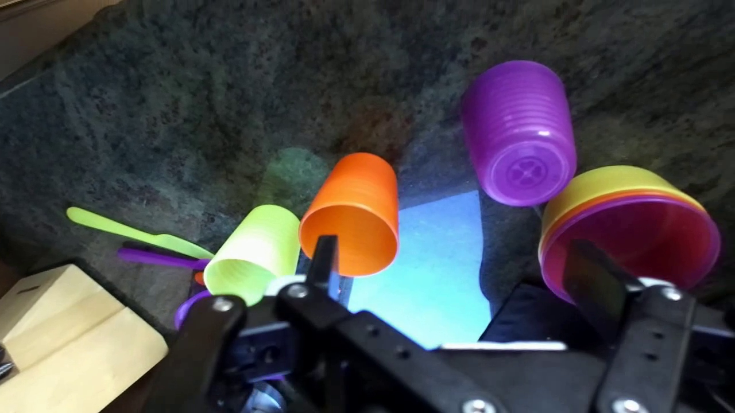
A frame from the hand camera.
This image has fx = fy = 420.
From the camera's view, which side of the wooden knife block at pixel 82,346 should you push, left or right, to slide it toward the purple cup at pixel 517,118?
left
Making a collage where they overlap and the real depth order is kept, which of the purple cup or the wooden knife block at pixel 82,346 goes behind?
the wooden knife block
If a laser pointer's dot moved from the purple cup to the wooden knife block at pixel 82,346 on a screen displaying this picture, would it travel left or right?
left
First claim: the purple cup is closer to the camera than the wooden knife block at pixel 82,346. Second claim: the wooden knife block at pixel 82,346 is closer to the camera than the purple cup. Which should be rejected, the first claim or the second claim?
the second claim
